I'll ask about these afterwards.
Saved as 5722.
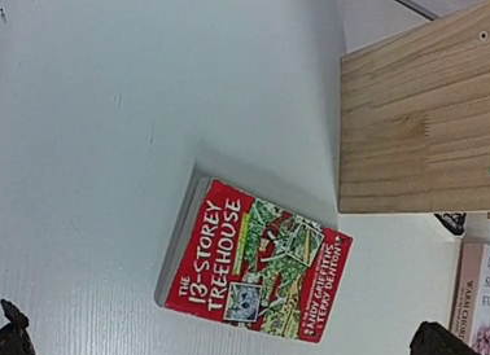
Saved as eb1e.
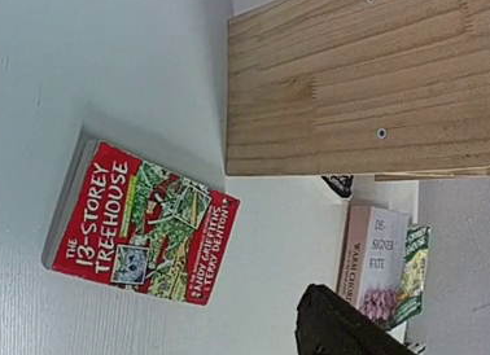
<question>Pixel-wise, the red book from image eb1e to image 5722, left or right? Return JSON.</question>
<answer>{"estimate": "right"}</answer>
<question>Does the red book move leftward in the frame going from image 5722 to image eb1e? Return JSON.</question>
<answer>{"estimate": "yes"}</answer>
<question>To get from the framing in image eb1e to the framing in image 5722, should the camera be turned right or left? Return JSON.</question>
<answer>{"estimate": "left"}</answer>
